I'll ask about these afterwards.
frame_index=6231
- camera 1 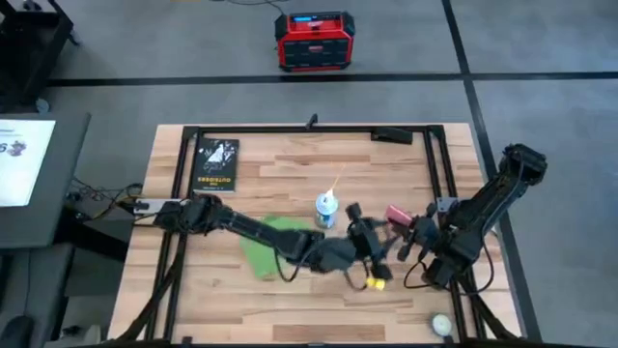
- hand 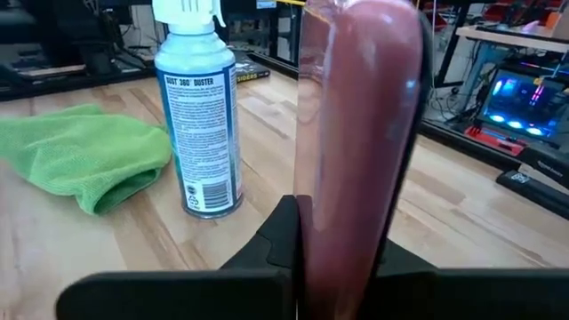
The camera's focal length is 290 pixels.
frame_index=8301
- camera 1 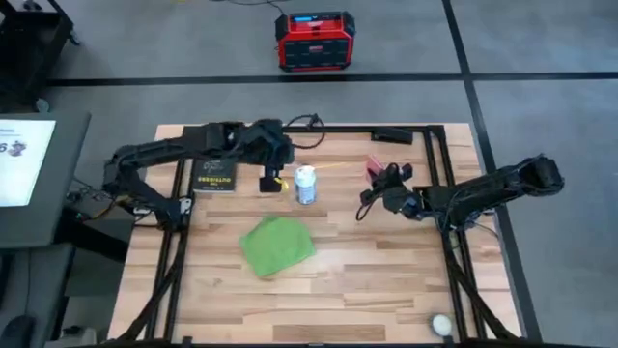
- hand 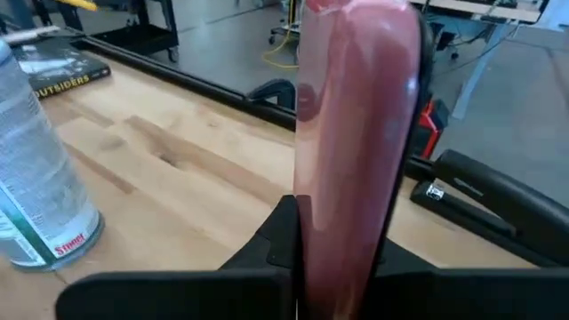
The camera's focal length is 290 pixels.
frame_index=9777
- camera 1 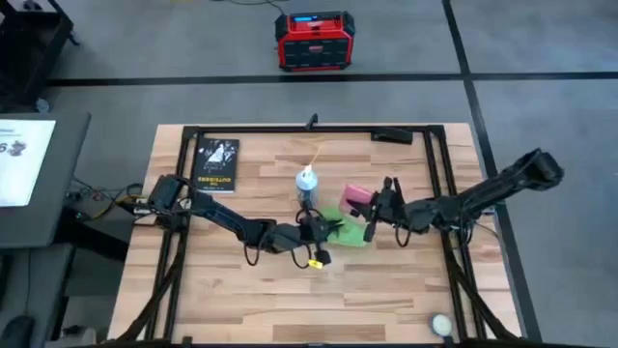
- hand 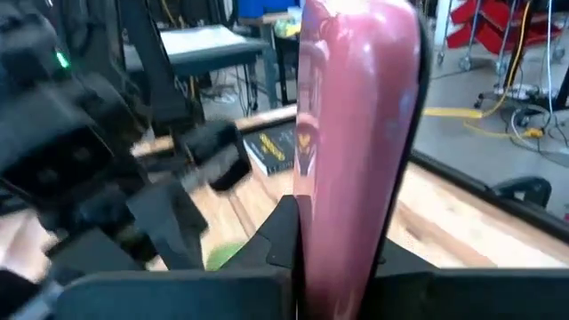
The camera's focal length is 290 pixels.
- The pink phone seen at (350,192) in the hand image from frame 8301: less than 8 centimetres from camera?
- yes
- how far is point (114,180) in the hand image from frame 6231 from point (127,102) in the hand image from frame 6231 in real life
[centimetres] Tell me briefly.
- I get 30.5 centimetres.
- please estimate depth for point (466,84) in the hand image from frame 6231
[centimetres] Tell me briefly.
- Roughly 265.9 centimetres.
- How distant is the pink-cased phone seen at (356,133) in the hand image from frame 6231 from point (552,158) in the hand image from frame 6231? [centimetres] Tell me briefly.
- Close to 40.3 centimetres.
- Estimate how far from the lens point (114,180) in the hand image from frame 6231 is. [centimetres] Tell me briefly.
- Around 30.2 centimetres.
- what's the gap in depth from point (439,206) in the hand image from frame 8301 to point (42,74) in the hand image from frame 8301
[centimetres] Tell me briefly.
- Something like 16.1 centimetres.
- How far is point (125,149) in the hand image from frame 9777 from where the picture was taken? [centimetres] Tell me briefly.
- 17.3 centimetres or so.
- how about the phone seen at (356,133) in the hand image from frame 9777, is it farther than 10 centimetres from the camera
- no
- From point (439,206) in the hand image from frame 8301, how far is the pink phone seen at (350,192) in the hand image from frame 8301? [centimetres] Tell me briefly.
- Looks like 28.0 centimetres.
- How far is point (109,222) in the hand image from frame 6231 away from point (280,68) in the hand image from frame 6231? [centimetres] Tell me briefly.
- 56.2 centimetres
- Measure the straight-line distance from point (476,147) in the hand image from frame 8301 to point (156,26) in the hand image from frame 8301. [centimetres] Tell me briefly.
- It's about 281.8 centimetres.
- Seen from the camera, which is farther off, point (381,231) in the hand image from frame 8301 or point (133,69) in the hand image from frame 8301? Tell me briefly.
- Point (133,69) in the hand image from frame 8301 is farther.
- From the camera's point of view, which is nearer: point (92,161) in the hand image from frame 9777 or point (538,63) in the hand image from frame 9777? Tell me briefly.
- The closer one is point (92,161) in the hand image from frame 9777.
